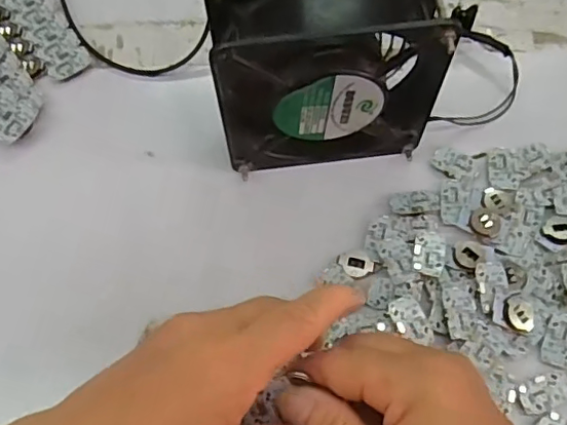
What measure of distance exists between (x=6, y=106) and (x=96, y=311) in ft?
0.488

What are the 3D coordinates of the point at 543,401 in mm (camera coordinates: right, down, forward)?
(142, 104, 315)

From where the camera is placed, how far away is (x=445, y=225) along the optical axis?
0.359 metres

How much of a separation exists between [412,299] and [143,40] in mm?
264

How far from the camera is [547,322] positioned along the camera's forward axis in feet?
1.088

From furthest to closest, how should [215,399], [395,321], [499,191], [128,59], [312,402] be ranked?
[128,59], [499,191], [395,321], [312,402], [215,399]

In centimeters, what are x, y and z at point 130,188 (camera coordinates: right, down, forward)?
(-9.9, -1.5, 38.5)

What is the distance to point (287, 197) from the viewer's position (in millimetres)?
381

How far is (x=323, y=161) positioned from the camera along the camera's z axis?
1.231 ft

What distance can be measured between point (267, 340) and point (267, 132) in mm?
156

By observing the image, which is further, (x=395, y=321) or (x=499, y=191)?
(x=499, y=191)

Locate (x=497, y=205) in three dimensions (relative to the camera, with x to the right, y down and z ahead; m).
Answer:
(0.132, -0.004, 0.363)

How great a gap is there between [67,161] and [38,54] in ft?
0.282

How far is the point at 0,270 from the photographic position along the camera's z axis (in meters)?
0.360

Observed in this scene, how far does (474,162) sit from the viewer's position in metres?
0.375

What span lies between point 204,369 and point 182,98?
233 mm

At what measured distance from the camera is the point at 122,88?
40.4 centimetres

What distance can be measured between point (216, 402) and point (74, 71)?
28.5 centimetres

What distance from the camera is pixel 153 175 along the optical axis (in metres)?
0.388

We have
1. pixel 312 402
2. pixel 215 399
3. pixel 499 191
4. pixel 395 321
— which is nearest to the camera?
pixel 215 399

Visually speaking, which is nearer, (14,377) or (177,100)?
(14,377)

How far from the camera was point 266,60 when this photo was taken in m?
0.310

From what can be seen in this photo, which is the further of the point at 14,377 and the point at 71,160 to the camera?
the point at 71,160
